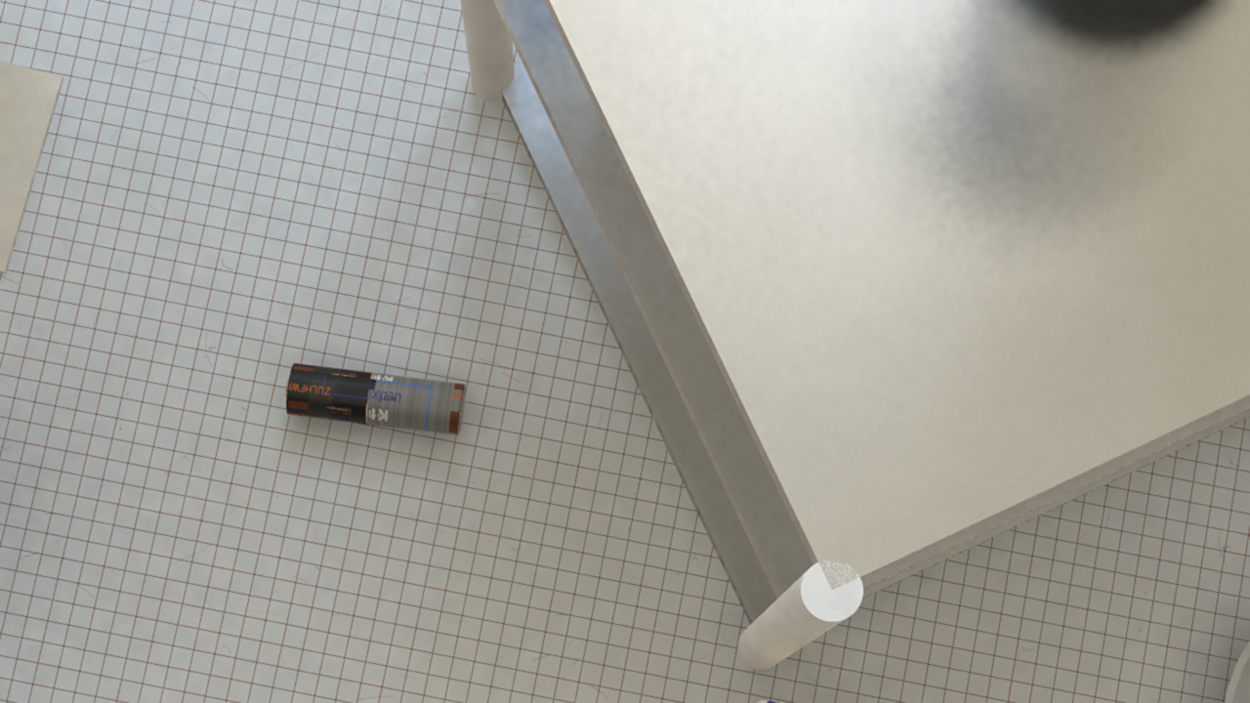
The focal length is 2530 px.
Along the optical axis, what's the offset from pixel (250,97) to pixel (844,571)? -0.308 m
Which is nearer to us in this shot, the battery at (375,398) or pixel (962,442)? Pixel (962,442)
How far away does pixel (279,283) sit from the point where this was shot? 1.041 m
